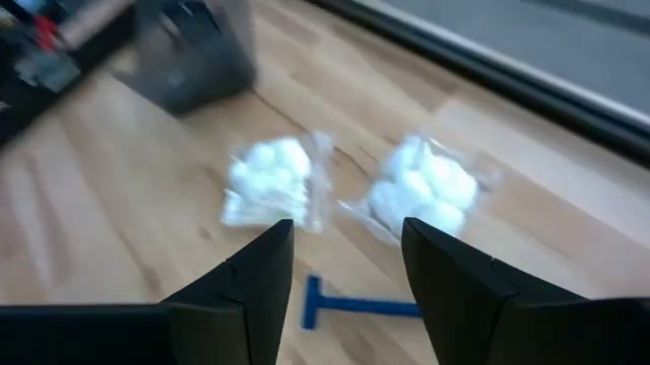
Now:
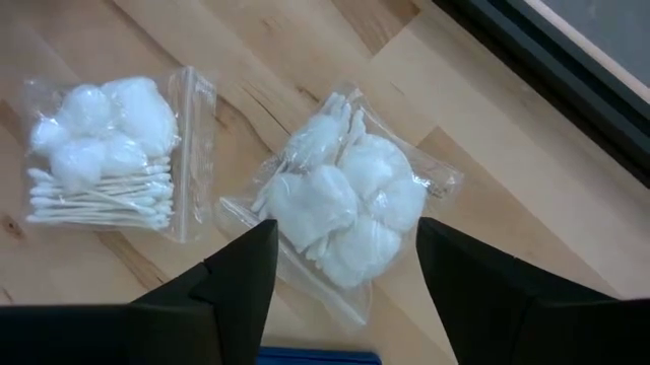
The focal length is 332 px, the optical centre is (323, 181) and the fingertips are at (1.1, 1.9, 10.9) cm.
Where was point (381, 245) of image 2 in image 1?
[449, 216]
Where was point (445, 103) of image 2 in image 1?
[485, 136]
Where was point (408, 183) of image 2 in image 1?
[463, 178]
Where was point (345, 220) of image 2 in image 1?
[423, 201]
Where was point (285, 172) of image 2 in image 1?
[380, 182]
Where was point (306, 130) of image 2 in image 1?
[393, 157]
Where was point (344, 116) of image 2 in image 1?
[417, 145]
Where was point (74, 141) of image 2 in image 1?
[254, 173]
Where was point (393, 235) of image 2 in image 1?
[456, 209]
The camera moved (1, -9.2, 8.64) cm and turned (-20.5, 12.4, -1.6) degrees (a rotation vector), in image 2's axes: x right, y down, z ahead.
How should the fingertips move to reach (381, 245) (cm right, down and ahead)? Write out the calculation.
In image 1: (449, 216)
Lens distortion: small
Without the rotation = (449, 216) rotated by (20.5, -12.4, 1.6) degrees = (374, 99)
Parallax in y = 99 − 245 = -146 px
Pixels from centre = 99 − 181 = -82 px
Depth = (focal length × move down − pixels from centre × move ahead) / parallax = (332 × (-9.2) − (-82) × 8.64) / (-146) = (-3054.4 − (-708.48)) / (-146) = -2345.92 / (-146) = 16.1 cm
Right of the camera = (x − centre x) × depth / focal length = (381 − 323) × 16.1 / 332 = 2.8 cm
Down from the camera = (y − centre y) × depth / focal length = (245 − 181) × 16.1 / 332 = 3.1 cm
From the fingertips = (right, down, depth) − fingertips = (2.8, 3.1, 16.1) − (1.1, 1.9, 10.9) = (1.7, 1.2, 5.2) cm
Between the fingers? no
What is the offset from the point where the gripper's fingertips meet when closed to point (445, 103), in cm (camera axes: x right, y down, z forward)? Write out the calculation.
In image 1: (485, 136)
Lens distortion: small
Without the rotation = (485, 136) rotated by (20.5, -12.4, 1.6) degrees = (419, 16)
Parallax in y = 16 − 103 = -87 px
Pixels from centre = 16 − 181 = -165 px
Depth = (focal length × move down − pixels from centre × move ahead) / parallax = (332 × (-9.2) − (-165) × 8.64) / (-87) = (-3054.4 − (-1425.6)) / (-87) = -1628.8 / (-87) = 18.7 cm
Right of the camera = (x − centre x) × depth / focal length = (445 − 323) × 18.7 / 332 = 6.9 cm
Down from the camera = (y − centre y) × depth / focal length = (103 − 181) × 18.7 / 332 = -4.4 cm
From the fingertips = (right, down, depth) − fingertips = (6.9, -4.4, 18.7) − (1.1, 1.9, 10.9) = (5.8, -6.3, 7.8) cm
Between the fingers? no
